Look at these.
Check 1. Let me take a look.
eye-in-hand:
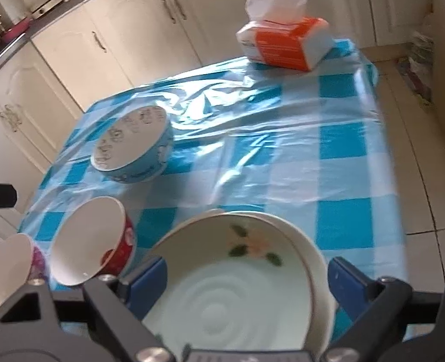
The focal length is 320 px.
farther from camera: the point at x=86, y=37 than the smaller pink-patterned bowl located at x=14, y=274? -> Yes
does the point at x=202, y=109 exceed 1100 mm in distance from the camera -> No
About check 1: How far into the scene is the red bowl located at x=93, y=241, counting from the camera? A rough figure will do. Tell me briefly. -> Looks like 360 mm.
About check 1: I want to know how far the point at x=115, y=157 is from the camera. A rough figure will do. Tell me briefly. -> That's 441 mm.
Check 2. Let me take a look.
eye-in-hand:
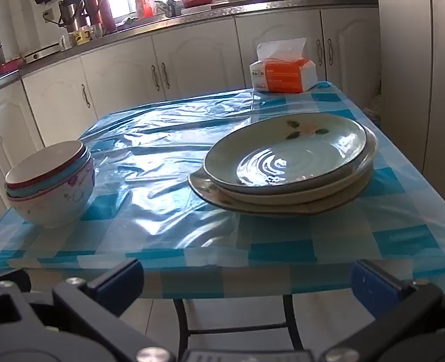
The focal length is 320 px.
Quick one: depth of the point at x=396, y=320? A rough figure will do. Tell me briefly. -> That's 63 mm.
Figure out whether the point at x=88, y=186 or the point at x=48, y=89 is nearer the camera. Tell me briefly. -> the point at x=88, y=186
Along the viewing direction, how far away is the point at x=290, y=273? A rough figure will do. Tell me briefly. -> 250 mm, roughly.
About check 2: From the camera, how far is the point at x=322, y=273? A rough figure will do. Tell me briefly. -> Depth: 245 mm.
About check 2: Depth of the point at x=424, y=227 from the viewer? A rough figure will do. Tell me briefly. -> It's about 251 mm away.
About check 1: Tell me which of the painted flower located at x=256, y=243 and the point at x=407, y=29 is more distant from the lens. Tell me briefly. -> I'd go with the point at x=407, y=29.
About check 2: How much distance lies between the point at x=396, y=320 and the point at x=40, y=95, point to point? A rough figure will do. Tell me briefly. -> ~1822 mm
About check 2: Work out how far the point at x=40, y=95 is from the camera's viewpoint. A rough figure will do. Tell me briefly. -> Depth: 1487 mm.
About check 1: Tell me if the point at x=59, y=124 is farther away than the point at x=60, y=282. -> Yes
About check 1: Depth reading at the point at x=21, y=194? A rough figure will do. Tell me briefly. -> Approximately 1277 mm.
